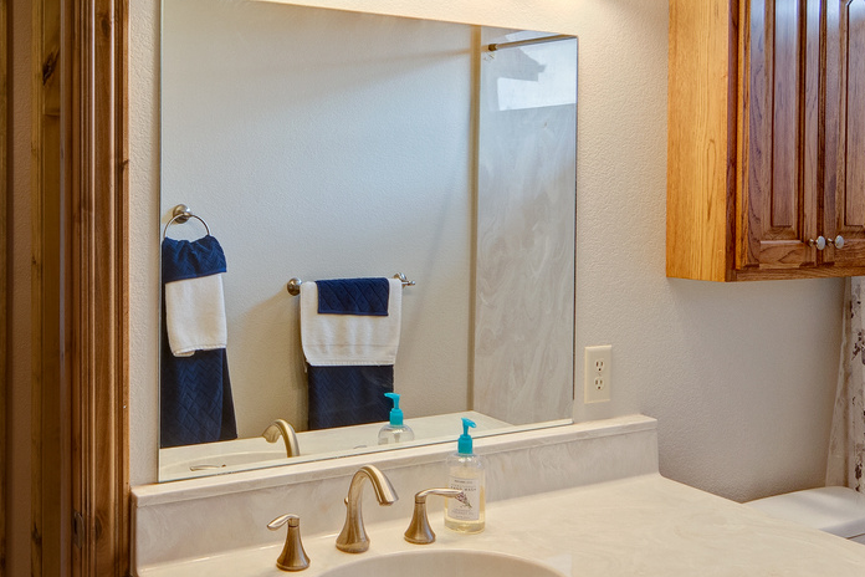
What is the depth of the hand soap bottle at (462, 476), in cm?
183.8
